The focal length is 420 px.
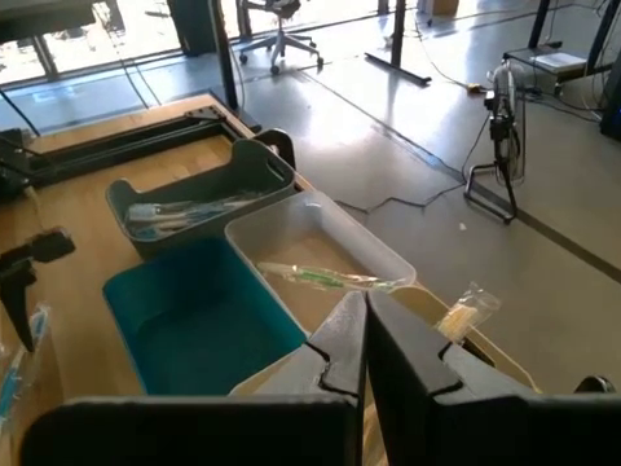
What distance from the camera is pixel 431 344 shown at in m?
0.07

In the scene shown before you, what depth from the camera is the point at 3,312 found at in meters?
0.47

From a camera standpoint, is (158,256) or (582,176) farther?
(582,176)

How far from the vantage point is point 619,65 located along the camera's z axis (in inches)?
91.95

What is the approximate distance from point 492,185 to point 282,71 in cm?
202.9

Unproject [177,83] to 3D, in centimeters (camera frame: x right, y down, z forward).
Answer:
(-98.9, -111.9, 316.5)

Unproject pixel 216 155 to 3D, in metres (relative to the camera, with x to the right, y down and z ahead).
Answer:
(-0.155, -0.128, 0.704)

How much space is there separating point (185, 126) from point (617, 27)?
3358 millimetres

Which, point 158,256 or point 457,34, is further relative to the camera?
point 457,34

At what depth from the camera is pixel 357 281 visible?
440mm

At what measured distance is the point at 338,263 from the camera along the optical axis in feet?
1.62

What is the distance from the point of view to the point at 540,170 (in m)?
2.15

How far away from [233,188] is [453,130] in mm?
2225

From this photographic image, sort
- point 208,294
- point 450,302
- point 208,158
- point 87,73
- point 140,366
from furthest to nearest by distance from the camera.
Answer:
point 87,73, point 450,302, point 208,158, point 208,294, point 140,366

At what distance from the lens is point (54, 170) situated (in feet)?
2.17

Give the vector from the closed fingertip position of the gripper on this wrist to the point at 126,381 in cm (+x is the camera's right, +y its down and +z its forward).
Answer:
(-18.8, 12.0, 28.9)

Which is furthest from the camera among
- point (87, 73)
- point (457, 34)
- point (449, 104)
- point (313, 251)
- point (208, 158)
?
point (457, 34)

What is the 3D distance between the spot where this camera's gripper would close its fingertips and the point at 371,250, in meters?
0.34

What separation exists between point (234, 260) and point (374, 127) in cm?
230.4

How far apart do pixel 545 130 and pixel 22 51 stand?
12.392 ft

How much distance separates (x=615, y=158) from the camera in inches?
87.28

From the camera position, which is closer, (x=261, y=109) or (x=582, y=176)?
(x=582, y=176)

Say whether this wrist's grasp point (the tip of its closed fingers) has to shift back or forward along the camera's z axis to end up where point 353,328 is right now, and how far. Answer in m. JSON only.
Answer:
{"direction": "back", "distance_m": 0.029}

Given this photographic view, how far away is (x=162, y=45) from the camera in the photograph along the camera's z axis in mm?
3581

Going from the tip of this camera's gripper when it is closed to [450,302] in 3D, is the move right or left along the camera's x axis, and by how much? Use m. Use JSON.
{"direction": "right", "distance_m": 0.505}

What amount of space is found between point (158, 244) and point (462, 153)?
7.164ft

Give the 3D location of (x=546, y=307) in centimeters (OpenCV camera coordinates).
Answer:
(86.3, 27.2, 148.1)
